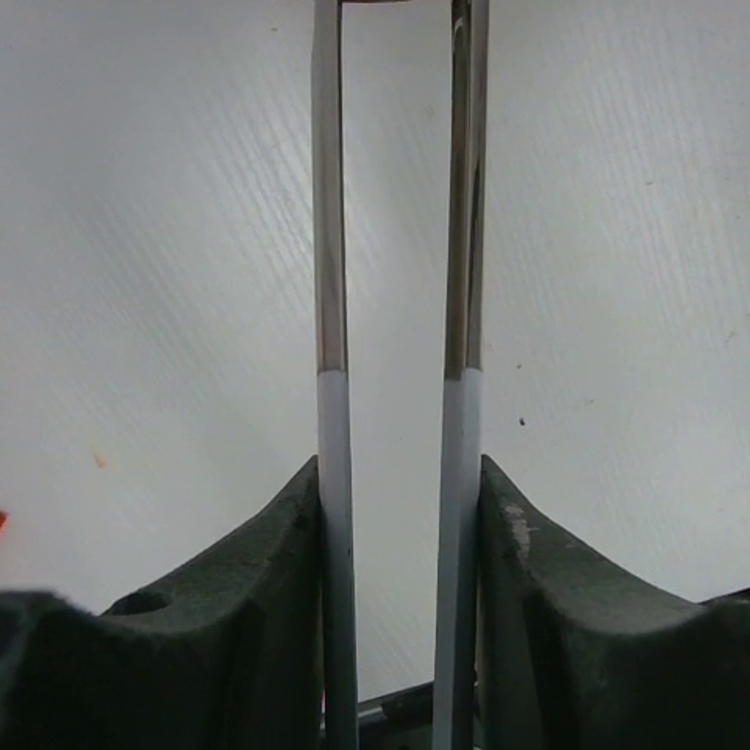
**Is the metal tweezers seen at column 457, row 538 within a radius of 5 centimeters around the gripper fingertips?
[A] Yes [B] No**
[A]

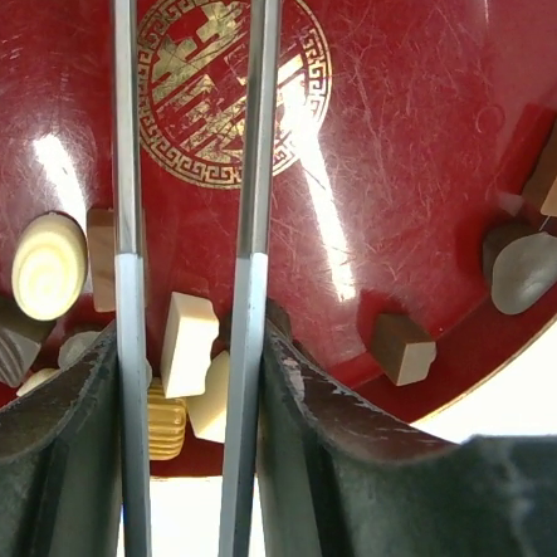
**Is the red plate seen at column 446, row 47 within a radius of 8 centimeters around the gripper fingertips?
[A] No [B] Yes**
[A]

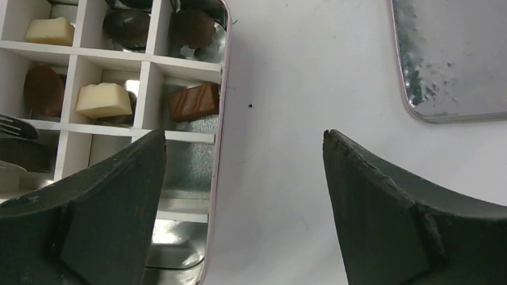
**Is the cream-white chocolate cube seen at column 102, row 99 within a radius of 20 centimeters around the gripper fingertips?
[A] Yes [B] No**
[A]

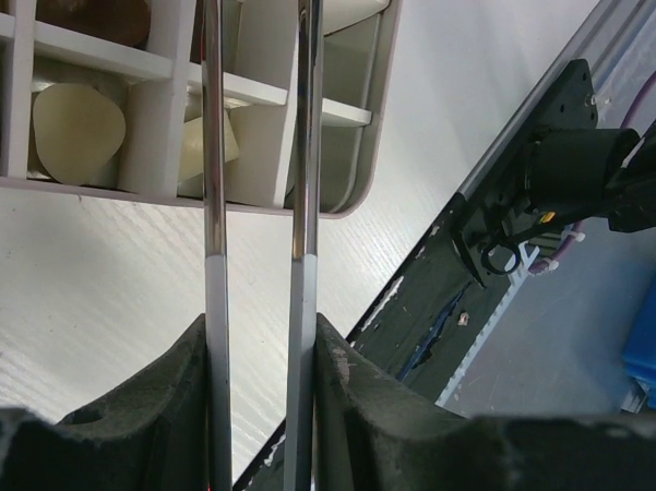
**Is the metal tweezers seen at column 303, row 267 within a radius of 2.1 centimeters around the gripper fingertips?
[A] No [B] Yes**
[A]

